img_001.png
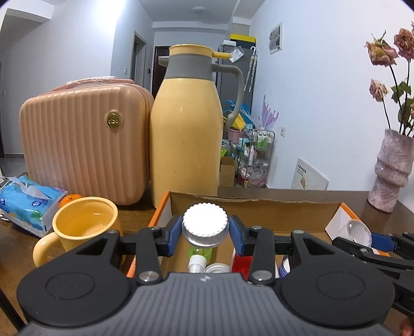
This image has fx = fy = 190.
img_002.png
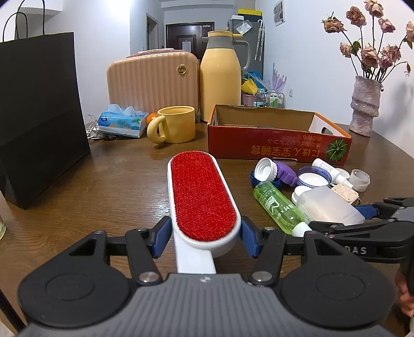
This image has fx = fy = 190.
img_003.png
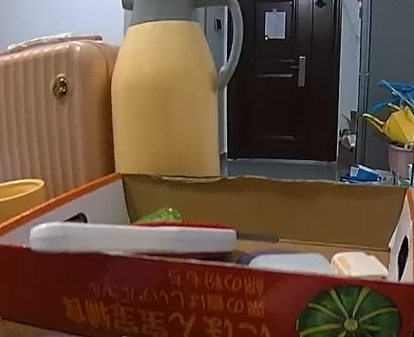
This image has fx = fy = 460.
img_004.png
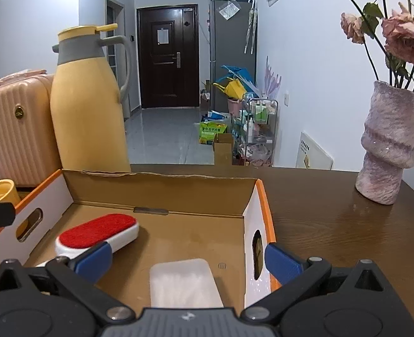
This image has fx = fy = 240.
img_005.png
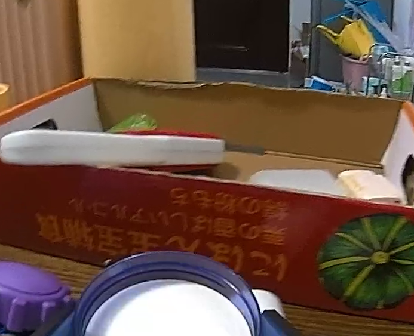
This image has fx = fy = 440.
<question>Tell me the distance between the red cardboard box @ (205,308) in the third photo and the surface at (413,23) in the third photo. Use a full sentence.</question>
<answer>The red cardboard box @ (205,308) in the third photo and the surface at (413,23) in the third photo are 295.6 cm apart.</answer>
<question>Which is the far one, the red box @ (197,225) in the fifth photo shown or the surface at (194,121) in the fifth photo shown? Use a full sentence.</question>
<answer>From the camera's viewpoint, the farther of the red box @ (197,225) in the fifth photo shown and the surface at (194,121) in the fifth photo shown is the surface at (194,121) in the fifth photo shown.</answer>
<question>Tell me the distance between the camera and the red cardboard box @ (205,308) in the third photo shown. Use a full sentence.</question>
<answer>The distance from the camera to the red cardboard box @ (205,308) in the third photo shown is 26.2 cm.</answer>
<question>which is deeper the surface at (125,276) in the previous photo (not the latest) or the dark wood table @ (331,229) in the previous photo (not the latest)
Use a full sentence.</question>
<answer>Between the surface at (125,276) in the previous photo (not the latest) and the dark wood table @ (331,229) in the previous photo (not the latest), the more distant from the lens is the dark wood table @ (331,229) in the previous photo (not the latest).</answer>
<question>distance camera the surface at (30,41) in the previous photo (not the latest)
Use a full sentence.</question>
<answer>Along the camera's viewing axis, the surface at (30,41) in the previous photo (not the latest) is 195.2 cm out.</answer>
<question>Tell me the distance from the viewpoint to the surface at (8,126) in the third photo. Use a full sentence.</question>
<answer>Along the camera's viewing axis, the surface at (8,126) in the third photo is 60.5 cm out.</answer>
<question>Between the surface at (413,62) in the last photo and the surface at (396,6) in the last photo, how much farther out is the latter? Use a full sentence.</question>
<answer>How much farther the surface at (396,6) in the last photo is than the surface at (413,62) in the last photo from the camera: 74.2 cm.</answer>
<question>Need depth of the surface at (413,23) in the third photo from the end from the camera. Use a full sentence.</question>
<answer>The surface at (413,23) in the third photo from the end is at a depth of 269.7 cm.</answer>
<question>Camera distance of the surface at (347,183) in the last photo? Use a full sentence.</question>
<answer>The range from the camera to the surface at (347,183) in the last photo is 28.1 cm.</answer>
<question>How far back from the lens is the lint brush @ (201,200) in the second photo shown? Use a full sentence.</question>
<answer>The depth of the lint brush @ (201,200) in the second photo shown is 15.1 cm.</answer>
